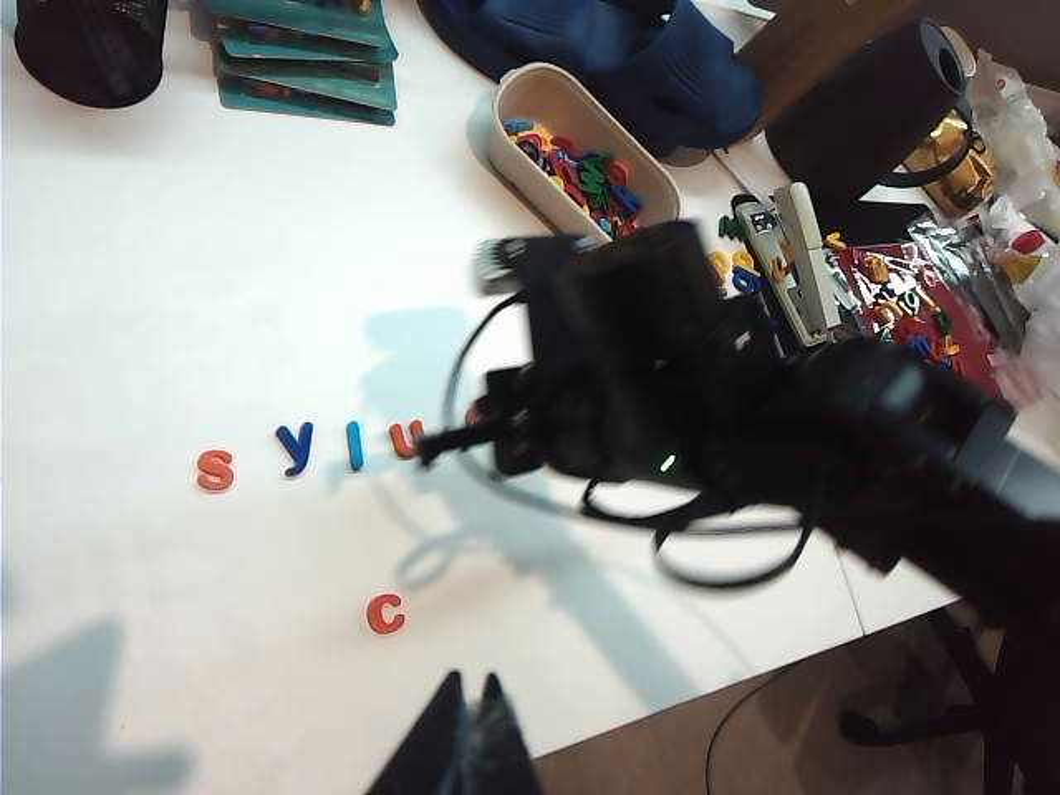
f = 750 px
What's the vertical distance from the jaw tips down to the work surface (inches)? The drop is 15.1 inches.
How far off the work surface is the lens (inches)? The camera is at 18.8 inches.
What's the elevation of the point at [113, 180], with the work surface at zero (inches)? Its height is 0.0 inches.
